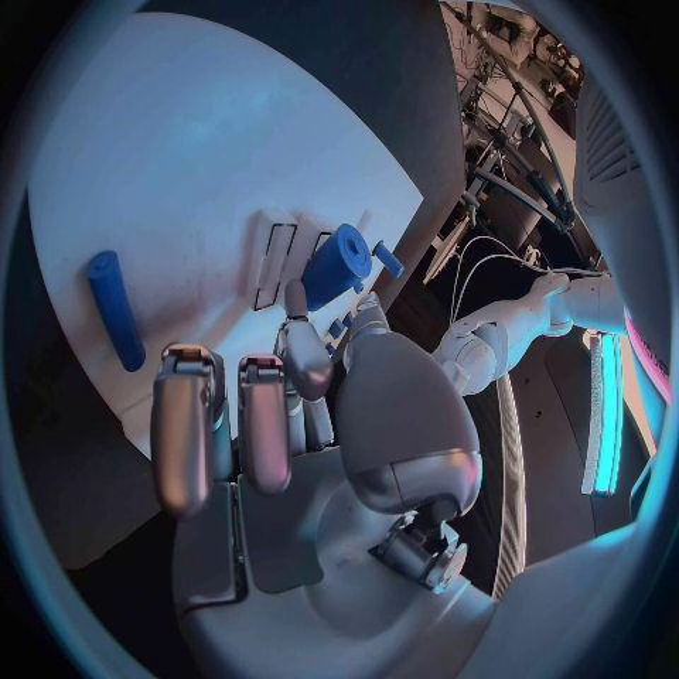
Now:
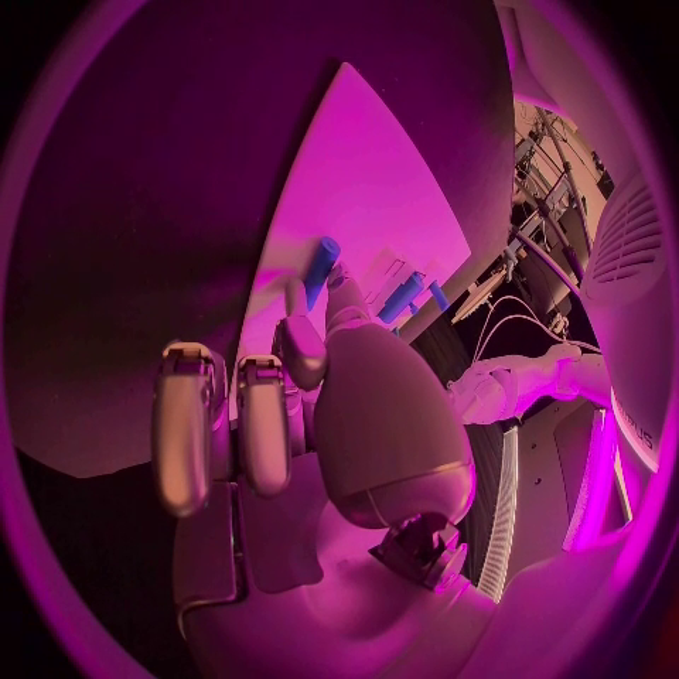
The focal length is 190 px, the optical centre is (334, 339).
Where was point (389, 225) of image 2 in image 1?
[243, 175]
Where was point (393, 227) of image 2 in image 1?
[254, 175]
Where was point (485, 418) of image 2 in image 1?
[477, 387]
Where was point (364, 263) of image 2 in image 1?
[230, 253]
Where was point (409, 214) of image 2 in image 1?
[277, 144]
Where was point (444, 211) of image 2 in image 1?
[355, 130]
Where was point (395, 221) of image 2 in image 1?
[251, 165]
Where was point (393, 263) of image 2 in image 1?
[277, 233]
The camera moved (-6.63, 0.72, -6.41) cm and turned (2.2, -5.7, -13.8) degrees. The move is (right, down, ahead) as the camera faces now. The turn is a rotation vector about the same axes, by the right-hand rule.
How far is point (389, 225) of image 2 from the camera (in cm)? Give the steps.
Match in image 1: (243, 175)
Lens distortion: too large to triangulate
Depth ≈ 14.3 cm
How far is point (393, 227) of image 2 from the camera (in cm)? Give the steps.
Match in image 1: (254, 175)
Lens distortion: too large to triangulate
Depth ≈ 14.7 cm
